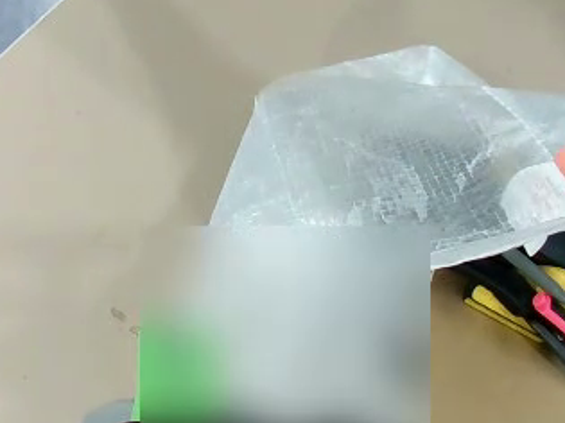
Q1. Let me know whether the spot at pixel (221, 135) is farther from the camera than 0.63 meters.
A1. no

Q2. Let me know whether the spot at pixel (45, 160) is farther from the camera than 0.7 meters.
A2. no

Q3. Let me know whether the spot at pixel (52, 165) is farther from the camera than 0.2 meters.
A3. yes

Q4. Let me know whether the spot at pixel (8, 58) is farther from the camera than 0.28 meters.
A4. yes

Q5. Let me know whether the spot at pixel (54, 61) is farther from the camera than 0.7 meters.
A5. no

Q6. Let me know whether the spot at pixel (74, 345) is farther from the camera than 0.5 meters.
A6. no

